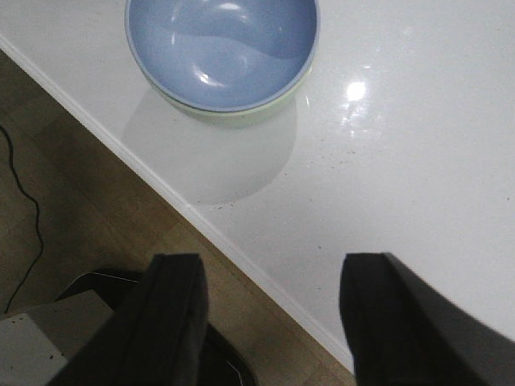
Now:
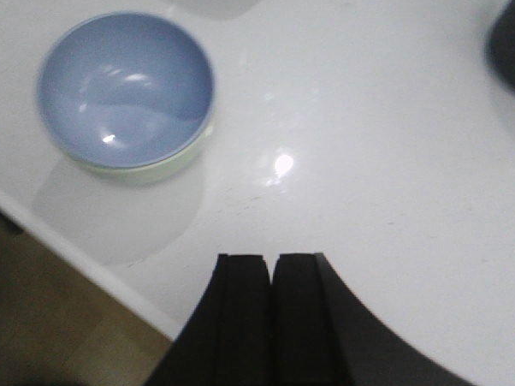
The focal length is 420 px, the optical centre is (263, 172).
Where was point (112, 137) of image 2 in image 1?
[202, 73]
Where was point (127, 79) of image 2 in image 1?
[219, 7]
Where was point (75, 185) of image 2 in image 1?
[166, 120]
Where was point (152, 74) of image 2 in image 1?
[246, 3]
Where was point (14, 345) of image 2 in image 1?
[100, 234]
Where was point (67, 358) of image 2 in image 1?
[146, 251]
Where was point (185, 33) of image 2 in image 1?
out of view
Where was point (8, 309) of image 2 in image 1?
[95, 202]
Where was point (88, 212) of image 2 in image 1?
[178, 151]
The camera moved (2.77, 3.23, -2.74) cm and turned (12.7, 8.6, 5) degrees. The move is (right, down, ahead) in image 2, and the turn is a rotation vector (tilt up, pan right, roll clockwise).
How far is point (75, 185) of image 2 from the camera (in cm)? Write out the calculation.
Match in image 1: (166, 120)
Lens distortion: small
Corrected for the turn = (166, 120) rotated by (-12.7, -8.6, -5) degrees = (96, 225)
Disparity in y = 225 - 185 = 40 px
Pixels from centre = 225 - 172 = 53 px
Depth = (focal length * move down - pixels from centre * move ahead) / disparity = (420 * 3.23 - 53 * (-2.74)) / 40 = (1356.6 - (-145.22)) / 40 = 1501.82 / 40 = 37.5 cm
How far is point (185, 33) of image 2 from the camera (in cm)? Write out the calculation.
Match in image 1: out of view, so can't triangulate
Depth: about 34.8 cm
